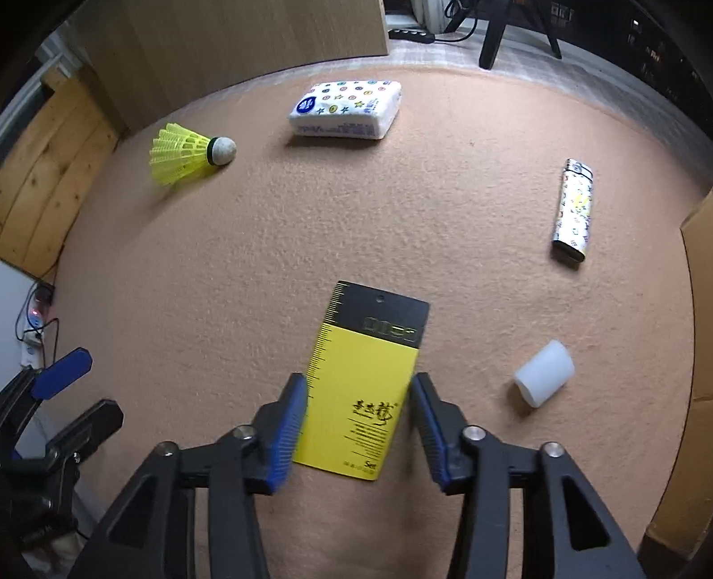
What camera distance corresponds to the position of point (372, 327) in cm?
13.5

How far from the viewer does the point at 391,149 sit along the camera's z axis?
0.579 feet

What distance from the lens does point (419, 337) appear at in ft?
0.426

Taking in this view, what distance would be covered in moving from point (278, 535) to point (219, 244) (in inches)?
7.74

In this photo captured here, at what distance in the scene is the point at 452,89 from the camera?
0.193 metres

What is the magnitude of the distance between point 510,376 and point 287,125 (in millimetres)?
255

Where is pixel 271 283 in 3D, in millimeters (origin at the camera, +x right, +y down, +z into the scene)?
(-50, -4, 160)

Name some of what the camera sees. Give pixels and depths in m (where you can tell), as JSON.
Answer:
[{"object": "yellow shuttlecock", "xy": [186, 153], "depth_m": 0.195}, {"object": "white cap", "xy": [544, 372], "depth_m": 0.099}, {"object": "cardboard box", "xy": [702, 276]}, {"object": "white tissue pack", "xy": [345, 108], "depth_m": 0.166}, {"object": "patterned lighter", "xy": [573, 208], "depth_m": 0.123}]

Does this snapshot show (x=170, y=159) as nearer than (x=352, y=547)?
No

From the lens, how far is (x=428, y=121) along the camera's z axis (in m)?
0.181

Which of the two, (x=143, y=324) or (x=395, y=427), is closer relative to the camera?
(x=395, y=427)

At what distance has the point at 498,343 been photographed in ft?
0.398

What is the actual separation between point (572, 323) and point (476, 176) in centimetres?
10.6

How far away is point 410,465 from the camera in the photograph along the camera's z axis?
0.111 metres

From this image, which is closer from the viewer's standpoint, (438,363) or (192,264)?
(438,363)

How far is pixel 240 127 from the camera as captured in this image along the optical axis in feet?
0.773

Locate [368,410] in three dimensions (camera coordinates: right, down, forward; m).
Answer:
(0.006, 0.057, 0.122)

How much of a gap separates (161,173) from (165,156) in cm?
1.9
